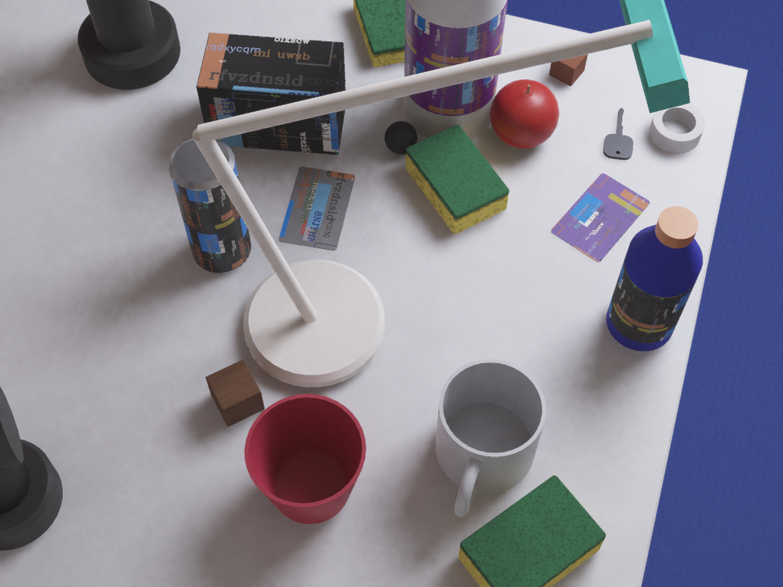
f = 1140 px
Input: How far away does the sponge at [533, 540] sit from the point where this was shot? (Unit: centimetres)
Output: 86.1
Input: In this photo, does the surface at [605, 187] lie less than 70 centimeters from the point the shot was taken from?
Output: No
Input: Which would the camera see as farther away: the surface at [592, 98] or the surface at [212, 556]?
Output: surface at [592, 98]
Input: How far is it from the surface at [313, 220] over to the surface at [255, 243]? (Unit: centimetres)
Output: 5.8
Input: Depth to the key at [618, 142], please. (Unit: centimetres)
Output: 109.0
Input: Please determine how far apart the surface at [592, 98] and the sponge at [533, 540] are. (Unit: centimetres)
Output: 46.7
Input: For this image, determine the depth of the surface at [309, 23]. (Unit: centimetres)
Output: 117.1
